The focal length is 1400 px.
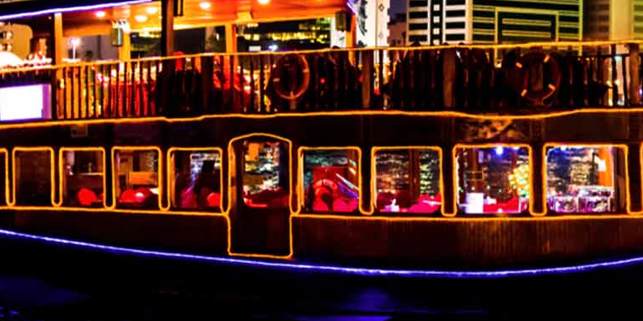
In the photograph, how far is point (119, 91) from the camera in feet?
64.8

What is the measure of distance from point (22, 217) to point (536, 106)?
8.44 metres

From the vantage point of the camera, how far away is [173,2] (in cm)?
1921

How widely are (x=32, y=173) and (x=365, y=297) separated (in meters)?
6.47

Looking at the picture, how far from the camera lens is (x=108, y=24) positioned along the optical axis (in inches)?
892

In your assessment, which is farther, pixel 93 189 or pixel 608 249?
pixel 93 189

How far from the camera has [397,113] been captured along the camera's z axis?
56.2ft

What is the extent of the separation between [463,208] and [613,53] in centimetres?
261

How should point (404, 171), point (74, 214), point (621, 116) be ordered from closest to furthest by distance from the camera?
1. point (621, 116)
2. point (74, 214)
3. point (404, 171)

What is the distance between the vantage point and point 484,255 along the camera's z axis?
16.7 m

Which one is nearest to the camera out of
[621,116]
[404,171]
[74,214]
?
[621,116]

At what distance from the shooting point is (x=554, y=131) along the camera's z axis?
1631 cm

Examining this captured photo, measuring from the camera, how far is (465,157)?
1803cm

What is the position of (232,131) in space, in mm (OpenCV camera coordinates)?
(-1166, -386, 18502)

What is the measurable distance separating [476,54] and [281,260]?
12.3 ft

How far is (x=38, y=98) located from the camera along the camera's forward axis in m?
20.8

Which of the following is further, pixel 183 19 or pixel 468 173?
pixel 183 19

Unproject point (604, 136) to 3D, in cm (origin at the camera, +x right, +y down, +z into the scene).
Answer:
(328, -28, 1614)

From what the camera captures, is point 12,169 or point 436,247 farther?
point 12,169

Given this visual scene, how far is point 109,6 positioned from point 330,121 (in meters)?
4.13

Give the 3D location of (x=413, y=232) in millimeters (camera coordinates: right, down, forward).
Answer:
(1122, 886, 17138)

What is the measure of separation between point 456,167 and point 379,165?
200 feet

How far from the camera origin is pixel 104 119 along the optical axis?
64.8 ft
